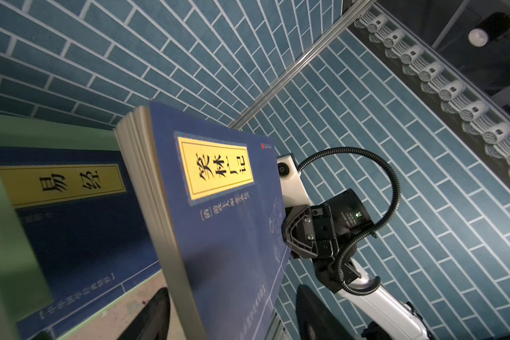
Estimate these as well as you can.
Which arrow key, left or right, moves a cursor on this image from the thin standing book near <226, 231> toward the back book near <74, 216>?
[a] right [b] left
b

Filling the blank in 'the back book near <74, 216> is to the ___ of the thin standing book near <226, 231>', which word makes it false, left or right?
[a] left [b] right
b

